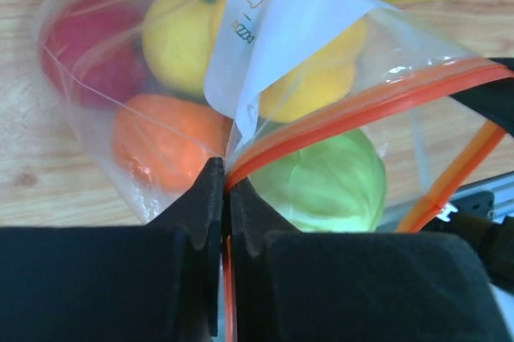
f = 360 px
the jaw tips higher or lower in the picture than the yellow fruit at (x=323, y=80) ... lower
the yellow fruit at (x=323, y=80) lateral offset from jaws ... right: 3.4cm
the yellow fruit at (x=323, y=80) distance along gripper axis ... 1.2cm
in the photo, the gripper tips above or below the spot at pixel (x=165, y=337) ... above
